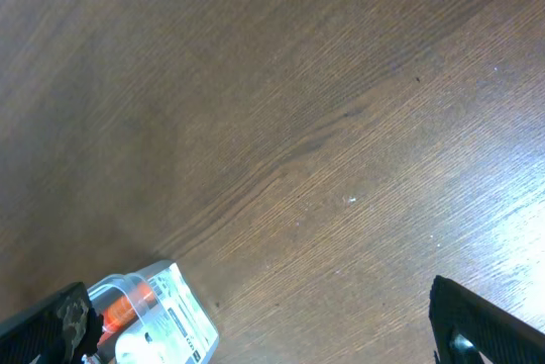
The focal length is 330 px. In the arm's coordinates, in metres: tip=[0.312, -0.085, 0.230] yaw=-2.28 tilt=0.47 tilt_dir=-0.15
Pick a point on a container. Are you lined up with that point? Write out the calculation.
Container: at (159, 330)
Going straight down, the gripper lands at: (311, 206)
Error right in the picture: about -0.125 m
Error up in the picture: about -0.105 m
Picture right, in the arm's axes = (cos(yaw), sin(yaw)) = (cos(-2.28), sin(-2.28)) = (-0.651, -0.759)
Picture up, in the arm's axes = (-sin(yaw), cos(yaw)) = (0.759, -0.651)
Move = error right * picture right + error up * picture up = -0.125 * (-0.651, -0.759) + (-0.105) * (0.759, -0.651) = (0.002, 0.163) m
Target = tip + move = (0.312, -0.085) + (0.002, 0.163) = (0.314, 0.078) m
Distance to move = sqrt(0.002^2 + 0.163^2) = 0.163 m
Lined up (within 0.02 m)? 0.163 >= 0.02, so no
